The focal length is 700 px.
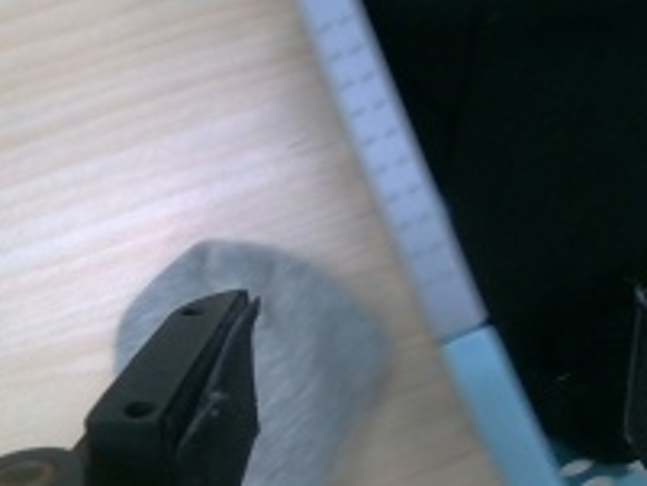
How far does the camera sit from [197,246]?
0.205 meters

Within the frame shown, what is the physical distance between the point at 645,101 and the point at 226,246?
0.134 metres

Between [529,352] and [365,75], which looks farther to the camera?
[529,352]

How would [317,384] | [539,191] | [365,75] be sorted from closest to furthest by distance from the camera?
[365,75] → [317,384] → [539,191]

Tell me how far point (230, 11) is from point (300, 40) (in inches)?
0.92

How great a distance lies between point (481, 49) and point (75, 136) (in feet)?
0.408

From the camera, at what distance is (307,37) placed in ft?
0.736

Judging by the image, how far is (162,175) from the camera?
0.221 m

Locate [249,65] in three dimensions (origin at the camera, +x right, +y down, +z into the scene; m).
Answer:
(-0.022, -0.054, 0.224)

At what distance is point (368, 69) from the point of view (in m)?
0.140

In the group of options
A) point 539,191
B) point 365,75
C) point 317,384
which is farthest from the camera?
point 539,191

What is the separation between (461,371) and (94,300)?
12.8 centimetres

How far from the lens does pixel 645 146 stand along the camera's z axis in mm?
213

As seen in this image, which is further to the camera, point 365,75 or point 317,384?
point 317,384

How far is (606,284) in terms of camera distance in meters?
0.211

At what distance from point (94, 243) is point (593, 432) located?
0.157 meters

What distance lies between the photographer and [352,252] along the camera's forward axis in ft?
0.720

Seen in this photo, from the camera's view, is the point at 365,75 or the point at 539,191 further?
the point at 539,191

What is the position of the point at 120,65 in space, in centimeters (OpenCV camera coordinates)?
(-6.1, -5.4, 22.3)

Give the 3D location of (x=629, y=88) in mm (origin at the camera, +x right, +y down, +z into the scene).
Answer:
(94, -47, 211)

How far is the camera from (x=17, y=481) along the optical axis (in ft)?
0.216

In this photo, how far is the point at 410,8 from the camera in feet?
0.610
